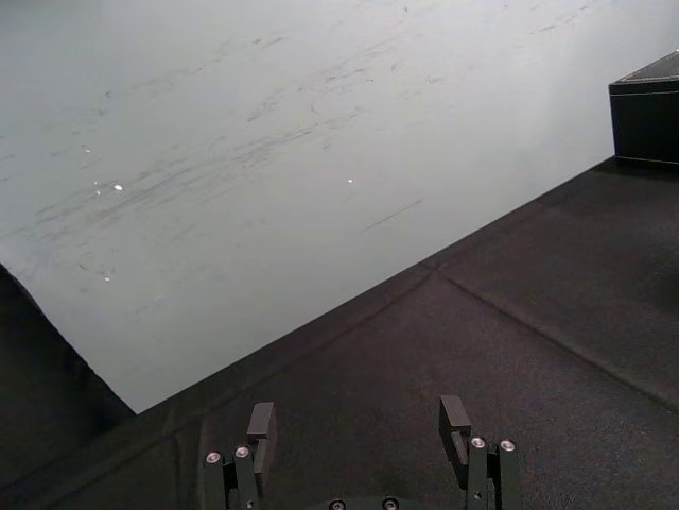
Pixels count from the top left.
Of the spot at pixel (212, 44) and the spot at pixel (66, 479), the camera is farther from the spot at pixel (212, 44).
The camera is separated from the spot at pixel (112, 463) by 0.47 meters.
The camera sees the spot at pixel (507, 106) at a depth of 0.72 meters.
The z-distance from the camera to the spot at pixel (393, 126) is 0.67 meters.
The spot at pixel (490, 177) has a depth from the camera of 0.75 meters.
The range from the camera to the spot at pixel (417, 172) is 0.70 meters.
